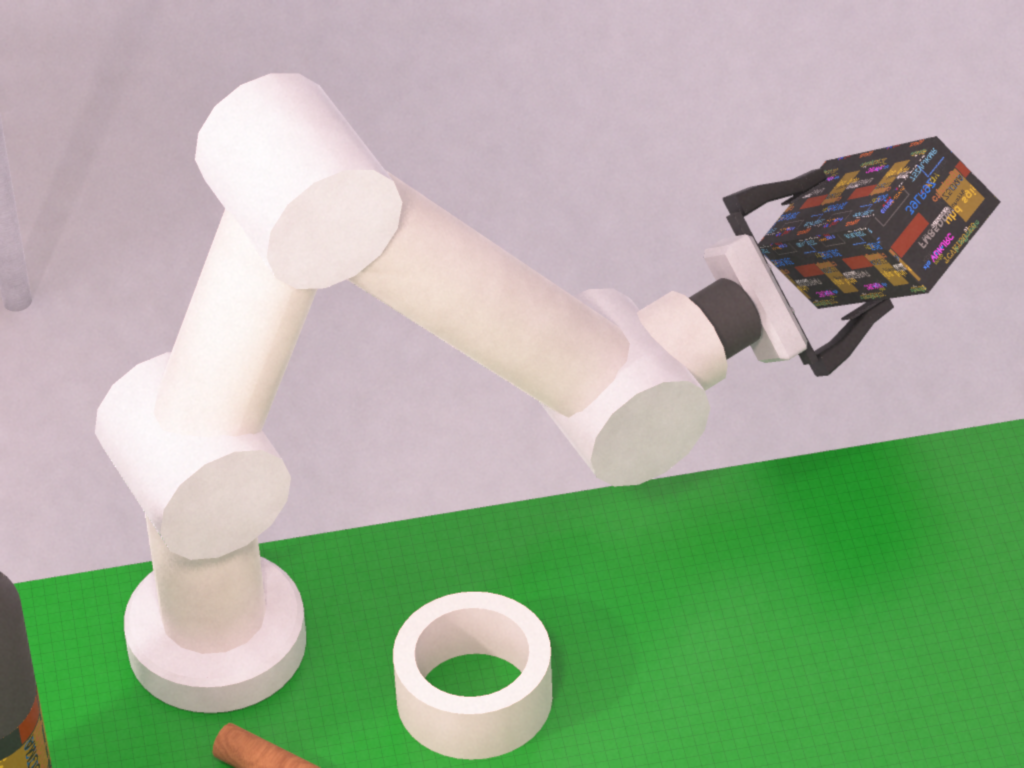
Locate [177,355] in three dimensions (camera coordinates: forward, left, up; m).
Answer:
(2.470, 0.210, 0.018)

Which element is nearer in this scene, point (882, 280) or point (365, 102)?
point (882, 280)

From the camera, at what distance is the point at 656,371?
8.527 feet

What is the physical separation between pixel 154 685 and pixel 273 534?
36.37 inches

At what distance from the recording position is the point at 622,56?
397.2 cm

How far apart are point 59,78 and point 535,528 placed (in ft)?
4.562

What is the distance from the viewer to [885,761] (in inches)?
101.76

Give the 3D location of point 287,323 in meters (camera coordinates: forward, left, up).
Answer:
(2.438, 0.139, 0.038)

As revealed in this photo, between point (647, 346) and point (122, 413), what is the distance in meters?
0.359

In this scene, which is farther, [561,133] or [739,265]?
[561,133]

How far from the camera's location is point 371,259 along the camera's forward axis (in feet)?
7.921

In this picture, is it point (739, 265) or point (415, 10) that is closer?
point (739, 265)

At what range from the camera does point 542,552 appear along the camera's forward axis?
8.916ft

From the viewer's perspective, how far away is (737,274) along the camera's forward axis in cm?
267.0

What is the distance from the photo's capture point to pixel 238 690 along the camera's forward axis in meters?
2.612

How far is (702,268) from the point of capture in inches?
148.11

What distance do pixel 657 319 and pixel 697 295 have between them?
0.145ft
